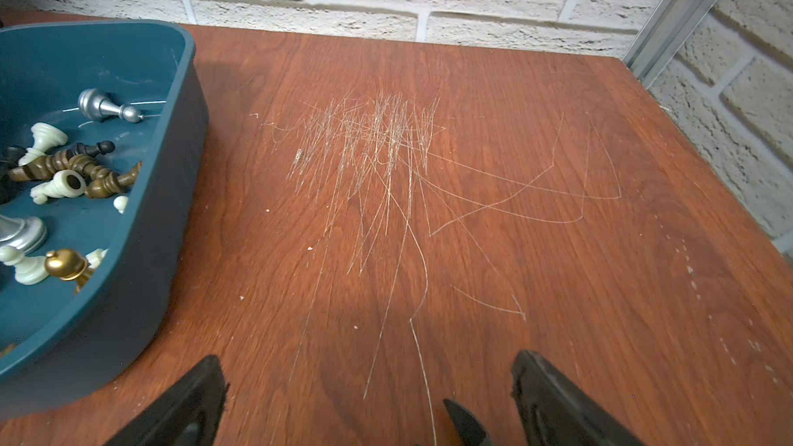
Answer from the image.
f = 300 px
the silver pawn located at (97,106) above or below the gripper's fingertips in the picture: above
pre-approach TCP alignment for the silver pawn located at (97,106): left 22.7 cm, up 4.7 cm
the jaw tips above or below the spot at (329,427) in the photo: above
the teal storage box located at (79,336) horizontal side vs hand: left
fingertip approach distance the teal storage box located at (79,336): 1.4 cm
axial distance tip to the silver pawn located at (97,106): 18.3 cm
